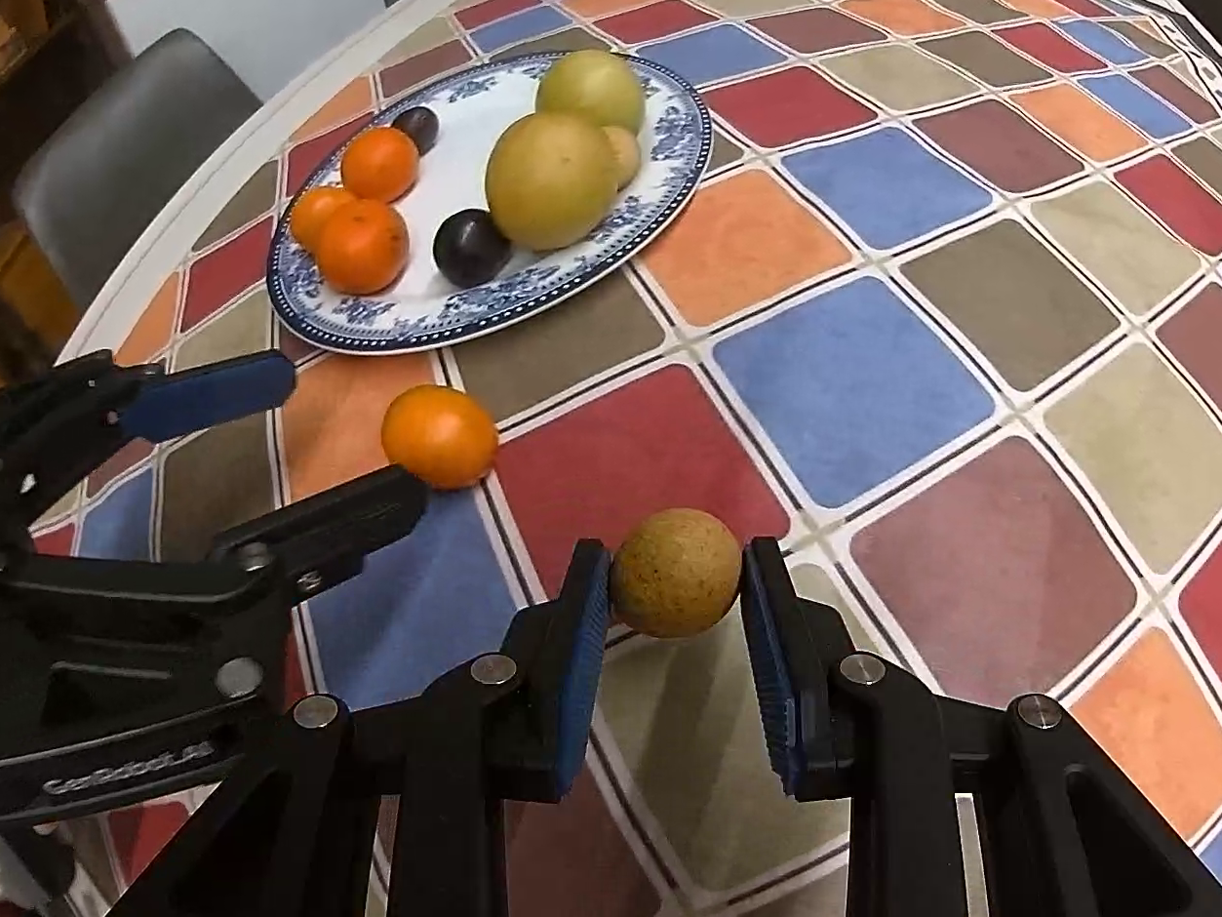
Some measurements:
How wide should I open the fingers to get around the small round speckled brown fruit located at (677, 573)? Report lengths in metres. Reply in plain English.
0.025 meters or so.

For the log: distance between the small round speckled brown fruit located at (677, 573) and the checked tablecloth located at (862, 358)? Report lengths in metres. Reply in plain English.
0.106 meters or so.

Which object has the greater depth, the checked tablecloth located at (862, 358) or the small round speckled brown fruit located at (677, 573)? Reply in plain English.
The checked tablecloth is deeper.

